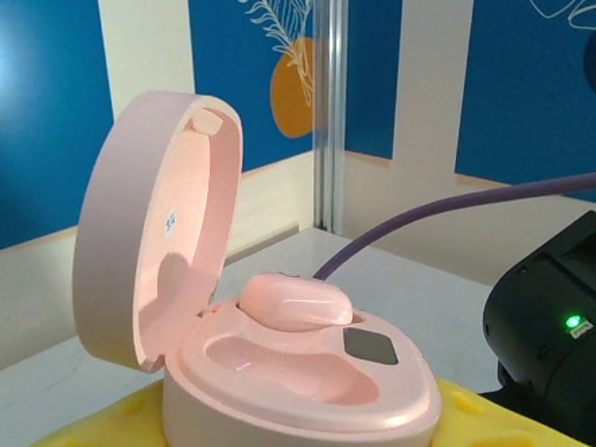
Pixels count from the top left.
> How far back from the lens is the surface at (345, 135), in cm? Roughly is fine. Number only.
93
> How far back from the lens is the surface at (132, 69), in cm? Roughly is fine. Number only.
63
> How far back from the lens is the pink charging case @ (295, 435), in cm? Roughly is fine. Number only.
6
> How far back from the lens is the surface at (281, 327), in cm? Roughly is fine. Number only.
9
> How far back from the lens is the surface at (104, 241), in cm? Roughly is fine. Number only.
6
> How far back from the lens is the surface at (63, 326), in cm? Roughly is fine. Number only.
65
